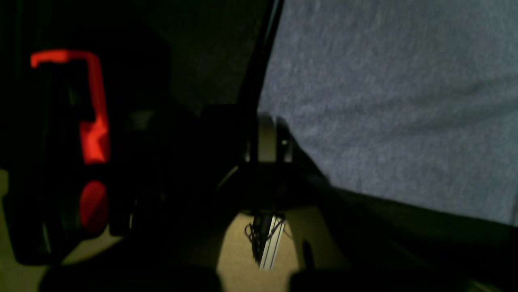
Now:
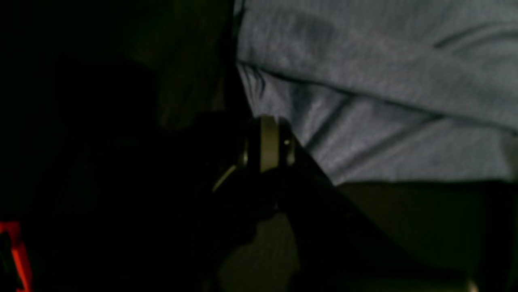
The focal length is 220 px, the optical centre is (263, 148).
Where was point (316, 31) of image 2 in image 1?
out of view
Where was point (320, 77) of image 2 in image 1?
out of view
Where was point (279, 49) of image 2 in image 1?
out of view
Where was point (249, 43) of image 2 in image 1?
out of view
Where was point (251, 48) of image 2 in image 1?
out of view
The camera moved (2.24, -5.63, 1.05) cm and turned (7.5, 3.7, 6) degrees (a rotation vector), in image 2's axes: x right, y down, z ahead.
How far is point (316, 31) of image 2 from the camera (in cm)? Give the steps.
In image 1: out of view, so can't triangulate
Depth by eye: about 13.6 cm
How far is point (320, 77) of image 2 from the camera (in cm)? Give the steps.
In image 1: out of view, so can't triangulate
Depth by eye: about 13.8 cm
